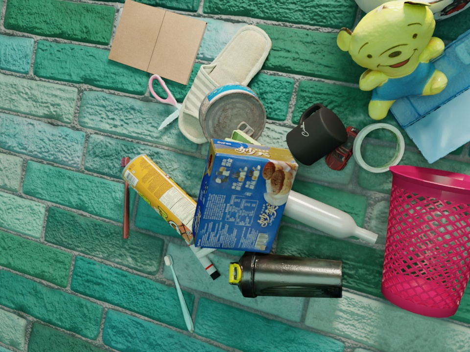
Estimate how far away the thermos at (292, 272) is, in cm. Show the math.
Opposite edges: (229, 275), (342, 275)
True span across the line of sight ≈ 22.4 cm
Span in pixels = 342 - 229 = 113 px
Focal length ≈ 450 px
Depth = focal length × true span / span in pixels = 450 × 22.4 / 113 = 89.2 cm
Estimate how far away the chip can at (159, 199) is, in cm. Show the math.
Opposite edges: (126, 157), (126, 236)
True span across the line of sight ≈ 17.3 cm
Span in pixels = 236 - 157 = 79 px
Depth = focal length × true span / span in pixels = 450 × 17.3 / 79 = 98.5 cm
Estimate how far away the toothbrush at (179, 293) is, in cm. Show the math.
Opposite edges: (166, 255), (191, 332)
True span across the line of sight ≈ 18.2 cm
Span in pixels = √((191 - 166)² + (332 - 255)²) = 81 px
Depth = focal length × true span / span in pixels = 450 × 18.2 / 81 = 101.1 cm
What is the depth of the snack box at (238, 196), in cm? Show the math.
Opposite edges: (254, 144), (235, 250)
True span across the line of sight ≈ 20.4 cm
Span in pixels = √((254 - 235)² + (250 - 144)²) = 108 px
Depth = focal length × true span / span in pixels = 450 × 20.4 / 108 = 85.0 cm
